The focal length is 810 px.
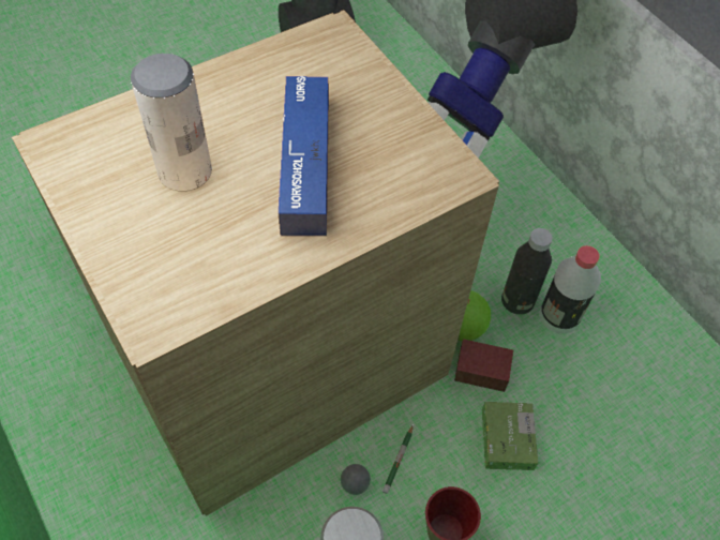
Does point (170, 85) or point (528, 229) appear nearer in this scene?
point (170, 85)

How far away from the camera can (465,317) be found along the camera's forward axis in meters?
1.15

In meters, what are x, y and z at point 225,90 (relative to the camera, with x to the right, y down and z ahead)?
(-0.144, -0.192, 0.868)

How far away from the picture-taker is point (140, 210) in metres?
0.78

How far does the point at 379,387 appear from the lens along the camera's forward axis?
1.05 metres

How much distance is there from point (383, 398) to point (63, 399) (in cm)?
44.7

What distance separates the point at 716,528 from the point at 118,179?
0.87 metres

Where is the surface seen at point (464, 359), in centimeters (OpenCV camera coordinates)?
(14.9, 12.7, 114.5)

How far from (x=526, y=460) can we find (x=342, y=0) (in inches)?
31.68

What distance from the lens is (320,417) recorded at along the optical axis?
1.01m

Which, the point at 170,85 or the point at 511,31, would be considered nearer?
the point at 170,85

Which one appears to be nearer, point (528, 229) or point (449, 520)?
point (449, 520)

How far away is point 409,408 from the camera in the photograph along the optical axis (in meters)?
1.14

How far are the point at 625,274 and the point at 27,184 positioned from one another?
3.226 feet

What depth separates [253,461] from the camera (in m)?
1.00

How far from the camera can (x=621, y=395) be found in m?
1.16

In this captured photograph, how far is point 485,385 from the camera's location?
1.15 metres
